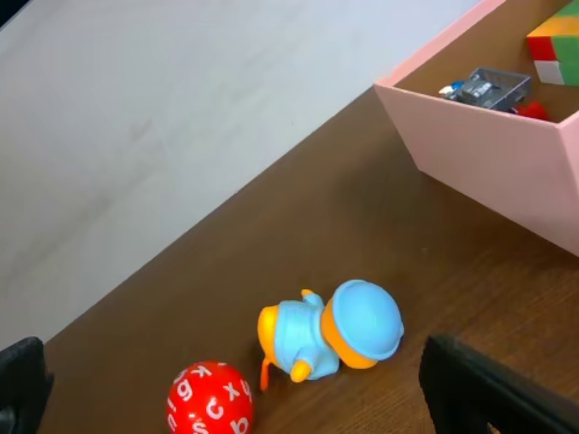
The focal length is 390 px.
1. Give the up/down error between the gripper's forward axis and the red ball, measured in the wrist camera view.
15.4 centimeters down.
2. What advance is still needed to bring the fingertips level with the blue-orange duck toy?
14.2 centimeters.
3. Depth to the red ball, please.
26.5 centimeters.
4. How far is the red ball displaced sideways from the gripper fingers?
1.9 centimeters to the left.
